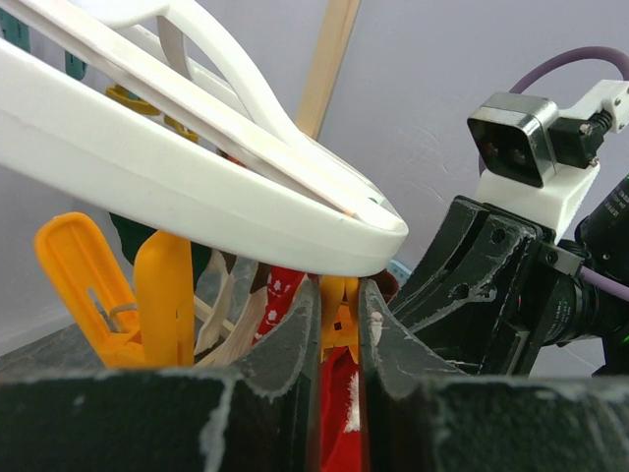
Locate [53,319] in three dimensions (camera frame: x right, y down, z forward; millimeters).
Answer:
(-357, 114, 609)

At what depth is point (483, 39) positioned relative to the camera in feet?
1.933

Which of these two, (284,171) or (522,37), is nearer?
(284,171)

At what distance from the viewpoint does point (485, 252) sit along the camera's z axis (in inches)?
7.98

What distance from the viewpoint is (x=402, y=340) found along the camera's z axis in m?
0.092

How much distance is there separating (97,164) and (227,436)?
0.073m

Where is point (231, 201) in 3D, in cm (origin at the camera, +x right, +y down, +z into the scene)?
(-1.8, -0.8, 9.7)

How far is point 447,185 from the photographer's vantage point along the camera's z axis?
69.1 cm

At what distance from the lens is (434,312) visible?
0.202 meters

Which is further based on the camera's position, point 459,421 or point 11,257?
point 11,257

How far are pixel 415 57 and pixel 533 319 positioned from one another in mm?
559

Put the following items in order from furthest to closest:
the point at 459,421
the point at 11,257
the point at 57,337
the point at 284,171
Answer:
1. the point at 57,337
2. the point at 11,257
3. the point at 284,171
4. the point at 459,421

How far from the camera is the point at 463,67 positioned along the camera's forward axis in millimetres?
618

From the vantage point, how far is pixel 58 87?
83 mm

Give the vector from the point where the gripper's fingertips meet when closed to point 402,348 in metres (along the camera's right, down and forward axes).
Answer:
(0.008, 0.004, -0.062)

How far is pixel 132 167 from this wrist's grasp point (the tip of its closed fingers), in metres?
0.083

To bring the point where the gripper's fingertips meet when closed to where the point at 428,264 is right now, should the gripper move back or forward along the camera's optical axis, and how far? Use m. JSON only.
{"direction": "forward", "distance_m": 0.077}

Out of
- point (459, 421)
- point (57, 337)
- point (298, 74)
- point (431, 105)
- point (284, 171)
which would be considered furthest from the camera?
point (298, 74)

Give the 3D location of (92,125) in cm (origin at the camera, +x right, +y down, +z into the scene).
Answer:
(-4.3, -2.1, 8.6)

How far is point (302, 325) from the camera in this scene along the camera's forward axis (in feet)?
0.334

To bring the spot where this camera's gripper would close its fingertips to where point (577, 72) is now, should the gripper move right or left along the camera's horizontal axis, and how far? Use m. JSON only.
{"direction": "right", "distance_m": 0.334}

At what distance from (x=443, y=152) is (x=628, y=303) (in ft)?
1.528

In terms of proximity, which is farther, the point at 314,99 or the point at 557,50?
the point at 557,50

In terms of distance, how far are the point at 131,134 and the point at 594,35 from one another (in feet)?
2.021

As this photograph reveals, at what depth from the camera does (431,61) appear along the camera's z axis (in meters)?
0.645

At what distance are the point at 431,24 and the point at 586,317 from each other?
0.538 meters

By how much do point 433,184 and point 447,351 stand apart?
20.74 inches
